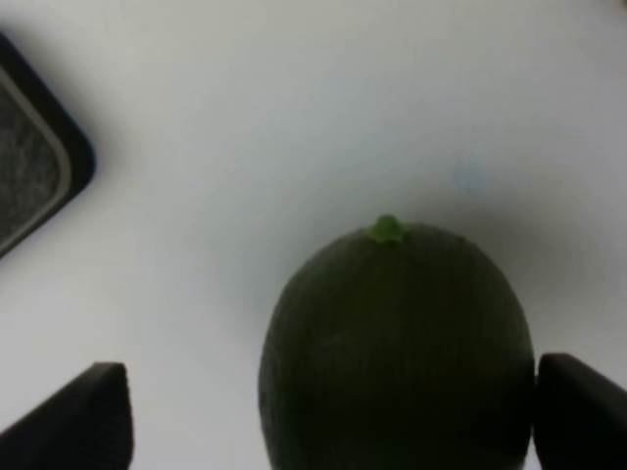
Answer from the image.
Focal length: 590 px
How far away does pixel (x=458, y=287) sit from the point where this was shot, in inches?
4.2 in or so.
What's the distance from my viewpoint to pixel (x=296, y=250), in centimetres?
Pixel (x=296, y=250) sits about 15.3 cm away.
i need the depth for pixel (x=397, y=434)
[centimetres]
Pixel (x=397, y=434) sits about 9.9 cm away.
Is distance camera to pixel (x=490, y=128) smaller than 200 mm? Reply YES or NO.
YES
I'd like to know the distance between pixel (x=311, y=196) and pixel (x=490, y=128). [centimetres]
Estimated: 4.5 cm.
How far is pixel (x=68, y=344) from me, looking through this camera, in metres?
Maybe 0.171 m.
